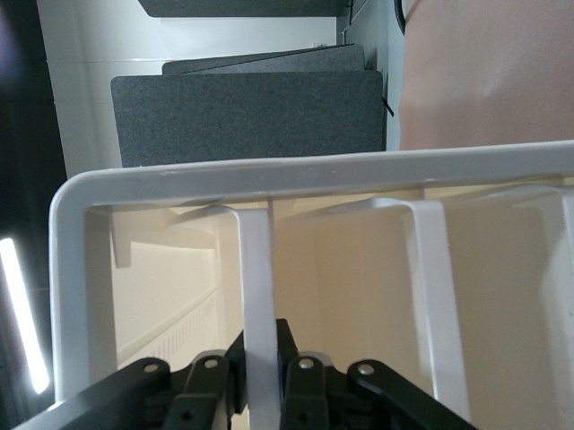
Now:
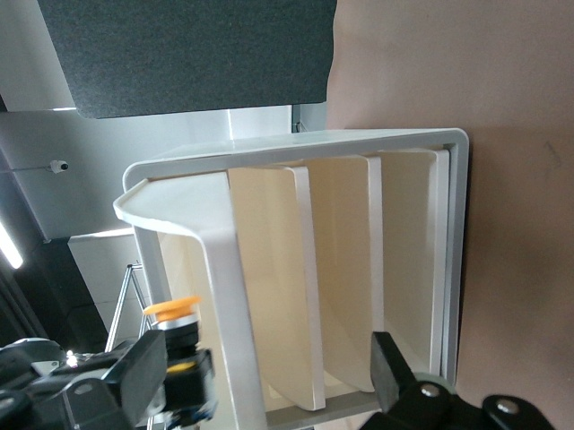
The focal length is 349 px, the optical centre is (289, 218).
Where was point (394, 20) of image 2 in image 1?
[500, 57]
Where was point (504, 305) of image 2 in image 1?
out of view
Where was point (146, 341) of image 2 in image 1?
on the gripper
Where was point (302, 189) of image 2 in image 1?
[431, 246]
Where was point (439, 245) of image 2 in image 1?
out of view
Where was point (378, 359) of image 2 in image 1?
on the gripper
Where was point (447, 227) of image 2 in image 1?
out of view
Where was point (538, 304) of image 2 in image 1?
out of view
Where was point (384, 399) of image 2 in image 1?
on the gripper
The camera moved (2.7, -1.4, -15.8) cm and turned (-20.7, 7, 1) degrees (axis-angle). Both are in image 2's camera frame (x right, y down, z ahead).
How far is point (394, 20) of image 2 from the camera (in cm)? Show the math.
In image 1: (500, 57)
Lens distortion: small
With the camera's turn undone = (500, 57) rotated by (20.7, -7, -1) degrees = (490, -119)
Shift in y = -119 - 20 = -139 px
Pixels from centre = -119 - 218 = -337 px
Depth = (focal length * move down - pixels from centre * move ahead) / shift = (349 * (-1.4) - (-337) * (-15.8)) / (-139) = (-488.6 - 5324.6) / (-139) = -5813.2 / (-139) = 41.8 cm
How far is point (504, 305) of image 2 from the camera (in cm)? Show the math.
In image 1: out of view, so can't triangulate
Estimated depth ≈ 29.3 cm
